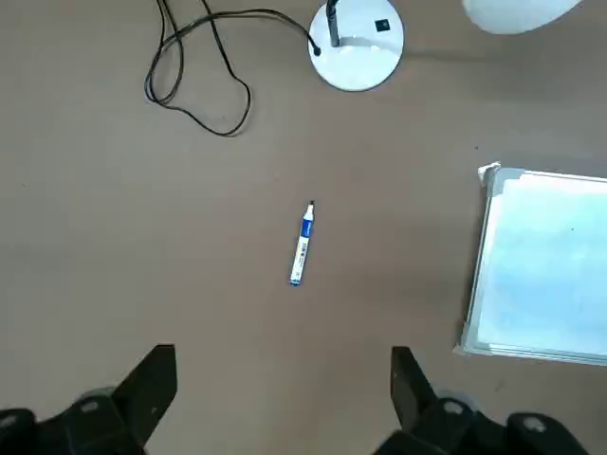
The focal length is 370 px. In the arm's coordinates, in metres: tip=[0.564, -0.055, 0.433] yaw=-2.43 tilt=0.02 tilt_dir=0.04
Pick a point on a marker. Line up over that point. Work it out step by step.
Marker: at (308, 217)
Going straight down, the gripper lands at: (309, 234)
Error right in the image ~ 0.000 m
Error up in the image ~ 0.026 m
Image right, in the arm's axes = (cos(yaw), sin(yaw)) = (cos(-2.43), sin(-2.43)) = (-0.757, -0.653)
Image up, in the arm's axes = (-sin(yaw), cos(yaw)) = (0.653, -0.757)
Move = error right * image right + error up * image up = 0.000 * (-0.757, -0.653) + 0.026 * (0.653, -0.757) = (0.017, -0.020) m
Goal = tip + move = (0.564, -0.055) + (0.017, -0.020) = (0.581, -0.075) m
Length of the move = sqrt(0.017**2 + (-0.020)**2) = 0.026 m
Lined up before moving (within 0.02 m)? 0.026 >= 0.02, so no
